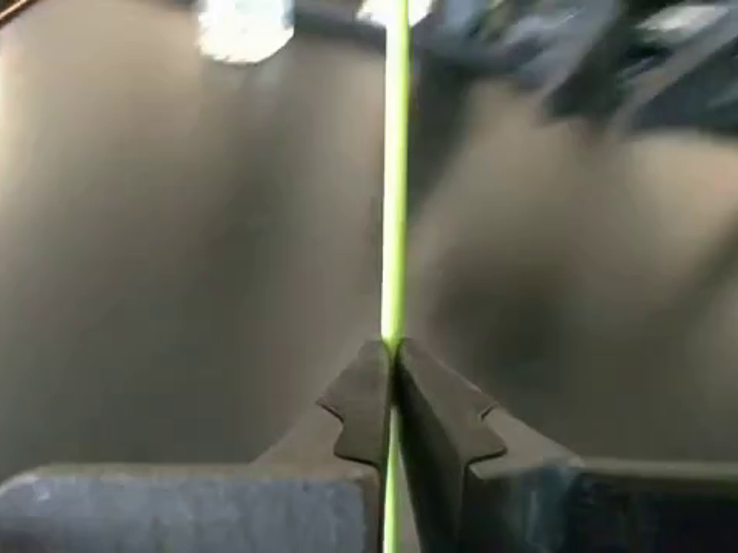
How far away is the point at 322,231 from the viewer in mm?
298

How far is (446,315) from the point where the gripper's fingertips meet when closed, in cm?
16.9

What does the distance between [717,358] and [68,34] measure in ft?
1.67

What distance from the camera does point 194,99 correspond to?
0.36 metres

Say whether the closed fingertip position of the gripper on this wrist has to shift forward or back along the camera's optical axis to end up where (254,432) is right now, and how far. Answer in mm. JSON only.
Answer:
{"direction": "forward", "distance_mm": 109}

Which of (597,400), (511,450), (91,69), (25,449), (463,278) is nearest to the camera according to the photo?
(511,450)

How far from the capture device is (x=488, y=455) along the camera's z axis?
0.200ft

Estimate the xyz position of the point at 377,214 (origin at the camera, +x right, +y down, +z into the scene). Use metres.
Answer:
(0.005, -0.039, 0.315)

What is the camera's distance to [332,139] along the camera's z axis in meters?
0.35

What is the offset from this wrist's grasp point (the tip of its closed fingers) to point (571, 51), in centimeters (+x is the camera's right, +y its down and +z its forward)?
(7.5, -11.0, 9.2)

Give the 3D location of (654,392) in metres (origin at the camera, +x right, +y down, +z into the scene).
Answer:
(0.150, 0.061, 0.266)

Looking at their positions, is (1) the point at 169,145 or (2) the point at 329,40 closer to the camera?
(1) the point at 169,145

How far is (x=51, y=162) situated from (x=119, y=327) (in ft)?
0.45

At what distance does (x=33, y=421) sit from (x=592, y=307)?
29.2 centimetres

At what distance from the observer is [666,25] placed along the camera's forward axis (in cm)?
21.9

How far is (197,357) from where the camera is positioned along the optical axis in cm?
23.6

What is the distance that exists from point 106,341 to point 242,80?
0.775ft

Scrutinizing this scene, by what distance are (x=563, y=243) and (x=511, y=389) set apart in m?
0.12

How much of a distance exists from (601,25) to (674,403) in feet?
0.62

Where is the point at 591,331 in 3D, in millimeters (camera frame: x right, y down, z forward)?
(125, 31, 284)

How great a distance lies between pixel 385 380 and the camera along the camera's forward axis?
82mm

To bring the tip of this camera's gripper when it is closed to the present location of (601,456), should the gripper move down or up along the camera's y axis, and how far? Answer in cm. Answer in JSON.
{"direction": "down", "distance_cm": 6.6}

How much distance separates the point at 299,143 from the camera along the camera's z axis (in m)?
0.34

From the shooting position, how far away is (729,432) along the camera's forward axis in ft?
0.85

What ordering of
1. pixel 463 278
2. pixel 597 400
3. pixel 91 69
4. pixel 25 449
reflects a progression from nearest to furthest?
1. pixel 25 449
2. pixel 597 400
3. pixel 463 278
4. pixel 91 69

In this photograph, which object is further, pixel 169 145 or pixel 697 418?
pixel 169 145
